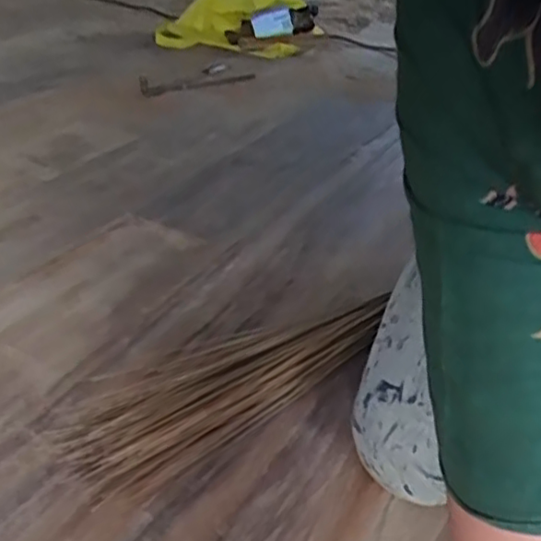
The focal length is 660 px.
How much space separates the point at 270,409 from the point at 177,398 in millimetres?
91

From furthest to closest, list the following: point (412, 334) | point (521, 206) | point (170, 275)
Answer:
point (170, 275), point (412, 334), point (521, 206)

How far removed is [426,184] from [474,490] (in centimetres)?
11.2

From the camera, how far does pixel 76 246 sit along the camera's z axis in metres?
0.882

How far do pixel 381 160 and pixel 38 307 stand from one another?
0.649 meters

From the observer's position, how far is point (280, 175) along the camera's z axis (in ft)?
3.571

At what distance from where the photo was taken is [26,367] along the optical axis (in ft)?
2.240

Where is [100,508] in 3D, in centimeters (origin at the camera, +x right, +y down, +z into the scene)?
(-14.0, 19.6, 54.4)

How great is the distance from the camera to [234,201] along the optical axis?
100.5cm

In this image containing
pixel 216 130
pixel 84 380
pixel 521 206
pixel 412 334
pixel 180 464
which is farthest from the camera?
pixel 216 130

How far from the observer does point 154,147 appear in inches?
44.97

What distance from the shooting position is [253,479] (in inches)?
22.65

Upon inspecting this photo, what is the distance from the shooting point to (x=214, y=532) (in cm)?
52.9

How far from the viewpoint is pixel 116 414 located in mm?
599

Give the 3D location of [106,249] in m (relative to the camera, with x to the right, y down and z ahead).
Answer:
(-0.220, -0.028, 0.886)

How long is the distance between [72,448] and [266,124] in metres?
0.798

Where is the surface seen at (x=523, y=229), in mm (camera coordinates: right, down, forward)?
(84, -14, 215)

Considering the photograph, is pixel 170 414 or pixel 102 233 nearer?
pixel 170 414

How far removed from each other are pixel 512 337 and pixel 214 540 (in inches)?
15.04

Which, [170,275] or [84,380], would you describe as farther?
[170,275]

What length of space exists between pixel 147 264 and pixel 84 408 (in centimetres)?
28.5

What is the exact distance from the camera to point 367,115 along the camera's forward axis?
132.5cm

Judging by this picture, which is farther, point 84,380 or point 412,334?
point 84,380
